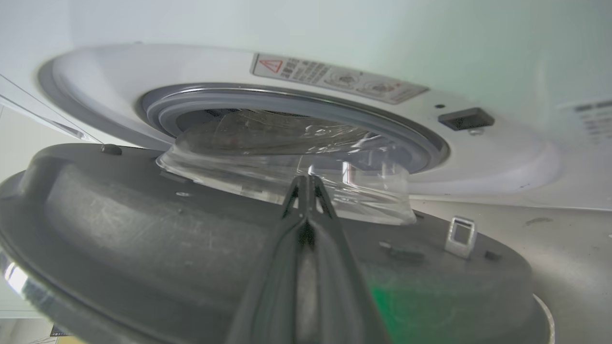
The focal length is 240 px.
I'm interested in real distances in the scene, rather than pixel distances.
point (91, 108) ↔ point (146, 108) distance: 7.0 cm
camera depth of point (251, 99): 15.8 cm
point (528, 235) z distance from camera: 46.2 cm
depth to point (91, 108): 22.8 cm
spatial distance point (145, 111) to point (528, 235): 66.5 cm
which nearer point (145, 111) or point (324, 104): point (324, 104)
